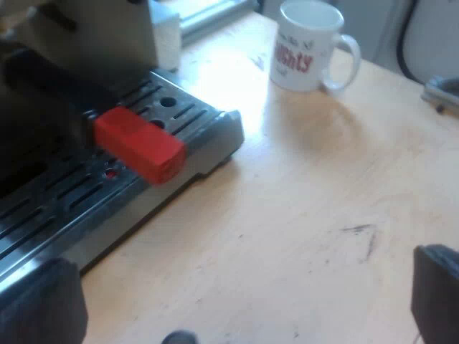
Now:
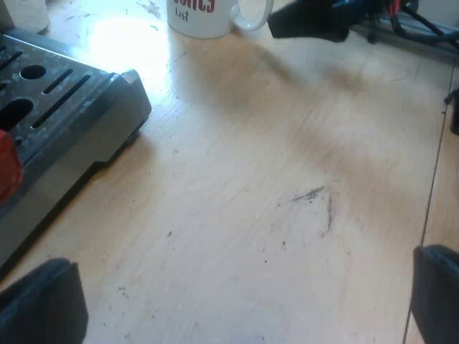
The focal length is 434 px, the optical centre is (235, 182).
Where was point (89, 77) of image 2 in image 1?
[205, 111]
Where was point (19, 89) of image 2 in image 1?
[156, 112]
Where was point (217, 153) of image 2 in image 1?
[288, 183]
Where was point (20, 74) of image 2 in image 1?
[159, 102]
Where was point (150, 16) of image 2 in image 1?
[256, 69]
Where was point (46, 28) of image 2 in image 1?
[176, 67]
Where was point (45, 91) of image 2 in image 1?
[174, 116]
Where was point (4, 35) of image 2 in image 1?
[151, 72]
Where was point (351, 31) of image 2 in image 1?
[424, 101]
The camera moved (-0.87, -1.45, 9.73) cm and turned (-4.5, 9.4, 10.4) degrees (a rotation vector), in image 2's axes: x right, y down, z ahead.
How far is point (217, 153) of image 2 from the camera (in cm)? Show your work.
In image 1: (288, 183)
Lens distortion: small
With the camera's turn undone = (288, 183) rotated by (4.5, -9.4, -10.4) degrees = (213, 146)
Shift in y = 146 - 153 = -7 px, too small to triangulate
Depth by eye: about 36.9 cm
